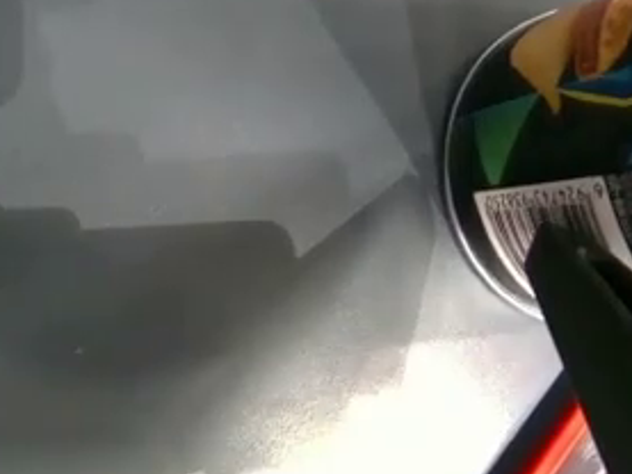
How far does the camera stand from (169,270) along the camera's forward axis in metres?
0.15

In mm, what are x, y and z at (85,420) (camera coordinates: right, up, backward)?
(-46, -37, -144)

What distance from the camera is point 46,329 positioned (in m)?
0.14

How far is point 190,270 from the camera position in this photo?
0.500 feet

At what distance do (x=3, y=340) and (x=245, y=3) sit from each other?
0.08 meters

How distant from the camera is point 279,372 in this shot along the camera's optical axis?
16.1 centimetres

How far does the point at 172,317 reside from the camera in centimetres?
15.1

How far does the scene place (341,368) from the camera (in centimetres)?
16.6

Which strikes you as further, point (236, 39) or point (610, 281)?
point (236, 39)

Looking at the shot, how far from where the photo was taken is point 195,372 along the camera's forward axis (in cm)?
15.3

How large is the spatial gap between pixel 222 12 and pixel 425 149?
0.05 meters

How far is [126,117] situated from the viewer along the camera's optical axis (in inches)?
5.79

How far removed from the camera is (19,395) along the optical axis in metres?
0.14

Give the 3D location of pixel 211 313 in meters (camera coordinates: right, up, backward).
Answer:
(-0.022, -0.016, -0.154)

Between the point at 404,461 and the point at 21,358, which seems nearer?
the point at 21,358

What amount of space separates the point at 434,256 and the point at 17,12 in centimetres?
10.2

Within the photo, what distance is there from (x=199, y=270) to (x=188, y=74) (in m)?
0.04

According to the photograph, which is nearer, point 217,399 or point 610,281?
point 610,281

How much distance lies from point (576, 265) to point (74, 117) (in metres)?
0.09

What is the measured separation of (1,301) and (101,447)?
3.6 centimetres

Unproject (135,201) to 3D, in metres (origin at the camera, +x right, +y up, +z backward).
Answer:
(-0.036, 0.007, -0.148)
